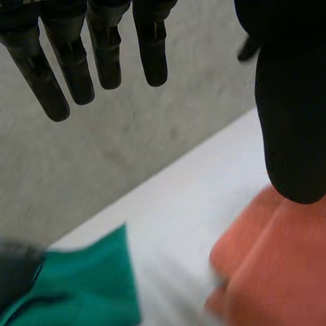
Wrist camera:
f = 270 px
Hey, which is nearer the camera, the teal cloth at (84, 281) or pixel (53, 252)?
The teal cloth at (84, 281) is closest.

Depth estimate for pixel (240, 122), please. I need it in mm.
About 793 millimetres from the camera.

How far from the camera would you say pixel (139, 235) is, in mm?
It's 455 millimetres away.

How far away does pixel (196, 130) sit from the point where this was shot, in mm?
787 millimetres.

